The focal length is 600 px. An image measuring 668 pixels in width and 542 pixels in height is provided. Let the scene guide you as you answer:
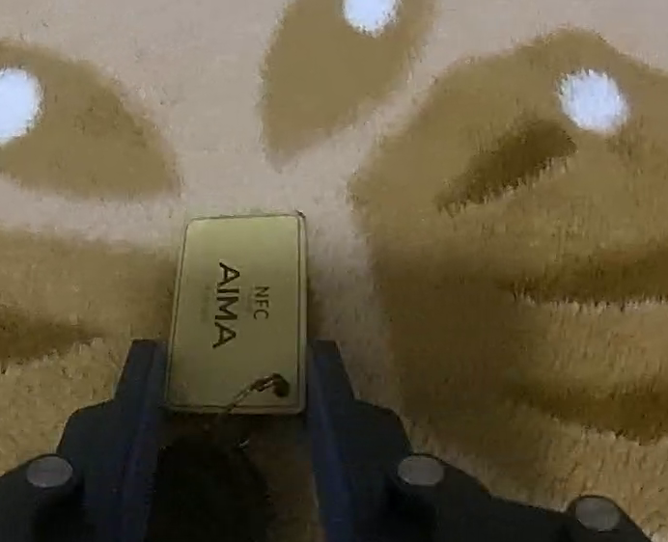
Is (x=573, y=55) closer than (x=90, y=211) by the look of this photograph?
No

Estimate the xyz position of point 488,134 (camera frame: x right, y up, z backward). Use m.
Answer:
(0.043, 0.036, -0.155)

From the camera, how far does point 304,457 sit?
0.394 ft

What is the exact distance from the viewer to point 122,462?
0.254ft

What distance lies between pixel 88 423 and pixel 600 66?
0.580ft

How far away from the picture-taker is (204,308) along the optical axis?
0.128 meters

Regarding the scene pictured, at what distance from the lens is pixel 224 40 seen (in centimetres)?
16.5

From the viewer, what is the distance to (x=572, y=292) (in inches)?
5.43

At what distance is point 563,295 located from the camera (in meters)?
0.138

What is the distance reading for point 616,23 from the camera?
186 mm

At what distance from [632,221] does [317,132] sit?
0.089 metres

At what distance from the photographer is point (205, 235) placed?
0.136 m

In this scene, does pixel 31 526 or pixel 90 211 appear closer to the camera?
pixel 31 526

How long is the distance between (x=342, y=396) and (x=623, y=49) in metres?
0.158

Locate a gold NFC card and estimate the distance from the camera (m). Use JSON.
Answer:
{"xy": [241, 300], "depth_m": 0.130}

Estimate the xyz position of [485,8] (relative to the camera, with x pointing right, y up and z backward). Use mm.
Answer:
(53, 85, -180)

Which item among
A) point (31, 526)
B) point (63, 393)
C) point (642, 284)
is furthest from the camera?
point (642, 284)

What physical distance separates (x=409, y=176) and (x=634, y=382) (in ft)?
0.252
